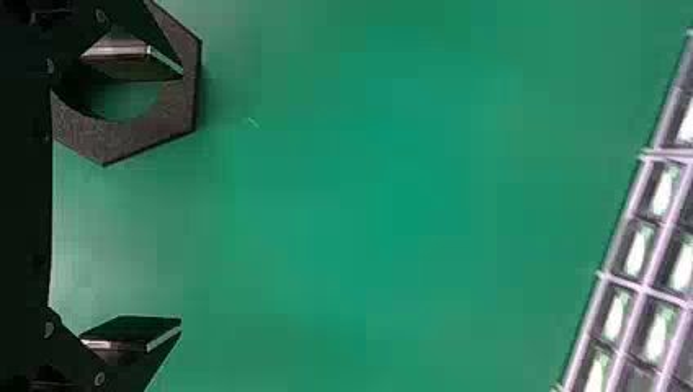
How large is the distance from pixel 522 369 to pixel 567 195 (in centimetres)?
23.1

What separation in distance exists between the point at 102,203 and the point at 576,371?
1.926 feet

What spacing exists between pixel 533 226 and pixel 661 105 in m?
0.245

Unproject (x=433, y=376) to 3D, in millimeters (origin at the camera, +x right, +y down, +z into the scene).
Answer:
(106, 220, 436)

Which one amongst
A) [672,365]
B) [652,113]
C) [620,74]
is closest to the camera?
[672,365]

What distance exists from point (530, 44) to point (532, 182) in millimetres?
151

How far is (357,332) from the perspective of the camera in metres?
0.403

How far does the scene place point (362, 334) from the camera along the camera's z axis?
1.327 ft

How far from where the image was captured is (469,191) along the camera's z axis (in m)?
0.404

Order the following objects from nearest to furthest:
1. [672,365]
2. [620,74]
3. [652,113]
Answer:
1. [672,365]
2. [620,74]
3. [652,113]

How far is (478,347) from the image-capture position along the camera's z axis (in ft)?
1.439

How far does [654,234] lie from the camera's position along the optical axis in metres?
0.417

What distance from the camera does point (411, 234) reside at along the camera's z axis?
1.304 feet

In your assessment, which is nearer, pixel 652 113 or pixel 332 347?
pixel 332 347

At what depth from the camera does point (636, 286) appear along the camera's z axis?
1.383ft

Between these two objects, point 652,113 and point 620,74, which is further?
point 652,113

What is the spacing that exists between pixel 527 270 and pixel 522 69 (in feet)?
0.780

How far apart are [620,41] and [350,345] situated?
0.476 meters

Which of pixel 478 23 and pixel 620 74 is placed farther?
pixel 620 74

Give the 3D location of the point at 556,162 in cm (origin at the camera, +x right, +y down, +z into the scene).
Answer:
(24.3, -4.3, 40.9)

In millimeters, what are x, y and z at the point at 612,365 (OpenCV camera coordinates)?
(318, 200, 420)

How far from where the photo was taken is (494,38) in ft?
1.241

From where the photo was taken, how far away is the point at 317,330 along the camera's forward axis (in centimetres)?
39.3
